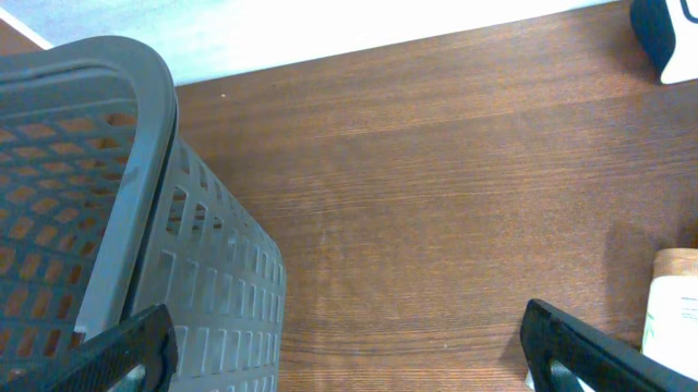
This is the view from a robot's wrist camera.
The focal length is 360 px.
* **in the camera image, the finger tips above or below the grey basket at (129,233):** Below.
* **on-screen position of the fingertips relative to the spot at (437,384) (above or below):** Above.
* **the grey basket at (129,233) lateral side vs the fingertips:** Left.
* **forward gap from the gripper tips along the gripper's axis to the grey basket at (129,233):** 0.047 meters.
